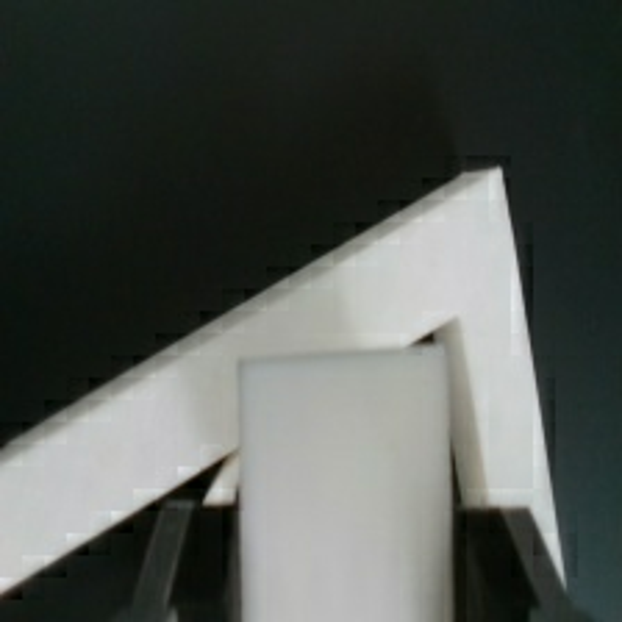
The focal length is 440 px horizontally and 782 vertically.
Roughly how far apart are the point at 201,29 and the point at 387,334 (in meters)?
0.087

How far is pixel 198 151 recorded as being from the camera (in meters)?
0.155

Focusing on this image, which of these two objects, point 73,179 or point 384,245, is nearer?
point 384,245

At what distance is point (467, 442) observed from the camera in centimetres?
14.7

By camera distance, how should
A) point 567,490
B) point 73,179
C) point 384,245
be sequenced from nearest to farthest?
point 384,245 → point 73,179 → point 567,490

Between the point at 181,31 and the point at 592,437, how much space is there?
176 millimetres

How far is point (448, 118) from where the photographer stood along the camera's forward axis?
16.1 cm

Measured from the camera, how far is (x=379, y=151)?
6.28 inches

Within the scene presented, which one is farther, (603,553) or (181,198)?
(603,553)

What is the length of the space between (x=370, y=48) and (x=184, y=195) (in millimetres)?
72

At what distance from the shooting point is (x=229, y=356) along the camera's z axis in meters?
0.129

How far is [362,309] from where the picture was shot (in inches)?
5.20

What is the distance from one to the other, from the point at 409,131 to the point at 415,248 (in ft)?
0.124

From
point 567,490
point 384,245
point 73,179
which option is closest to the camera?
point 384,245

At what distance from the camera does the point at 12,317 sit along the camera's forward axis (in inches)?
6.04

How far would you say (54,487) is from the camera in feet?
0.416

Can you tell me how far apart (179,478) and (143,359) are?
39 mm

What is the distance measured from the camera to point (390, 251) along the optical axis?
0.132m

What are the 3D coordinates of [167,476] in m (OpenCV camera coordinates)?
(-0.043, 0.028, 0.130)

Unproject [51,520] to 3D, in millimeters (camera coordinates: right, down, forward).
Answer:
(-77, 35, 127)

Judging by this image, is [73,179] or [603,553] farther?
[603,553]

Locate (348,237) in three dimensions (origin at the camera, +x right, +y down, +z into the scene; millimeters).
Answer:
(12, -14, 160)

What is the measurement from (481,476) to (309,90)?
3.69 inches
